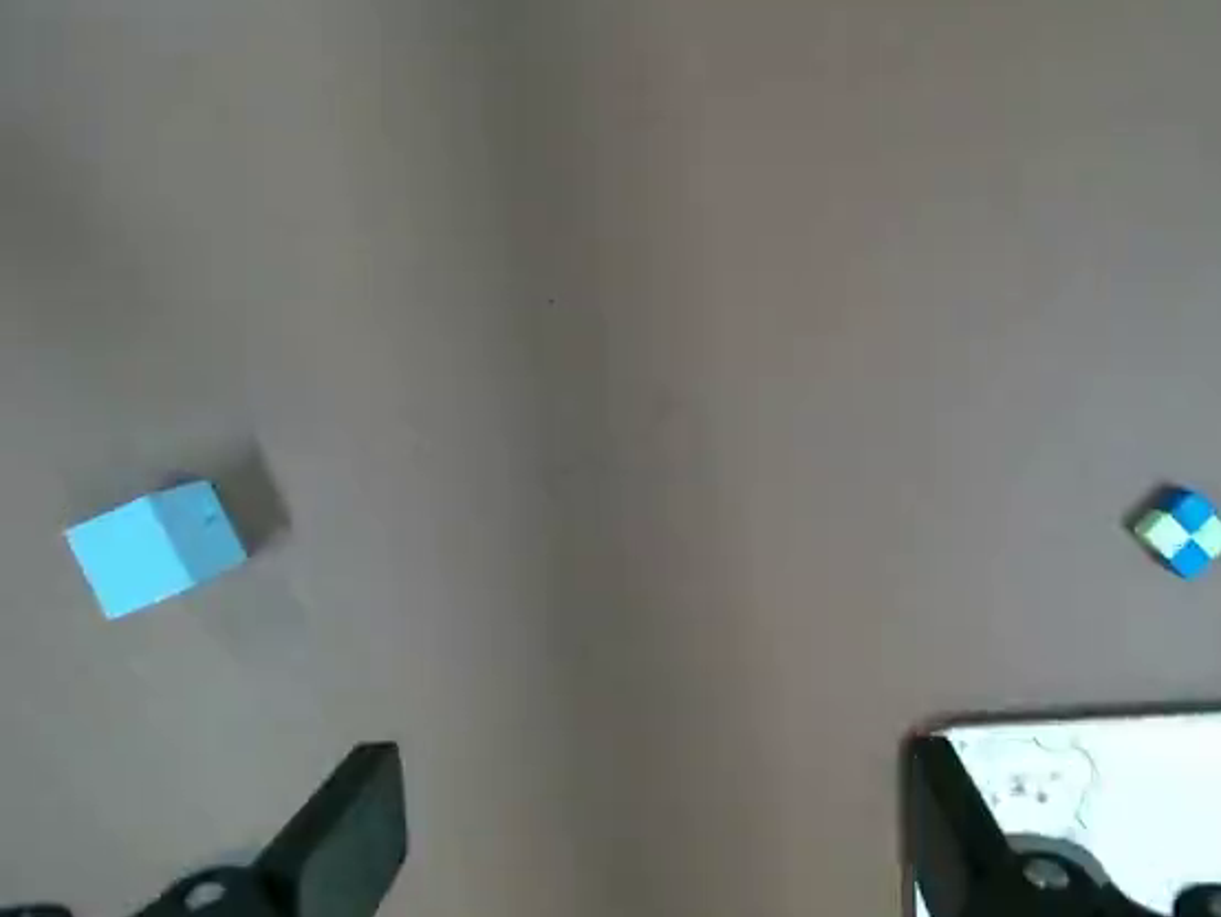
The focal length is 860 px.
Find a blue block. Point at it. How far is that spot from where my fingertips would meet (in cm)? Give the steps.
Where the fingertips would meet: pixel (661, 743), depth ≈ 15.6 cm
Blue block: pixel (164, 541), depth ≈ 50.1 cm
Ahead = object depth − fingertip depth = 50.1 − 15.6 = 34.5 cm
Right of the fingertips ≈ -31.4 cm
Down from the fingertips ≈ 0.3 cm
Distance = √(ahead² + right² + down²) = √(34.5² + (-31.4)² + 0.3²) = 46.7 cm
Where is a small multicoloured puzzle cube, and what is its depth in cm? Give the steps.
Position in the image: (1182, 530)
Edges: (1159, 557), (1210, 506)
Size in pixels = √((1210 − 1159)² + (557 − 506)²) = 72 px
Physical size ≈ 4.4 cm
Distance from the camera = focal length × physical size / size in pixels = 860 × 4.4 / 72 = 52.6 cm
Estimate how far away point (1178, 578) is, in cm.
55.1
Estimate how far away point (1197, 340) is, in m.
0.531
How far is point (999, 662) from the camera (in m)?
0.561
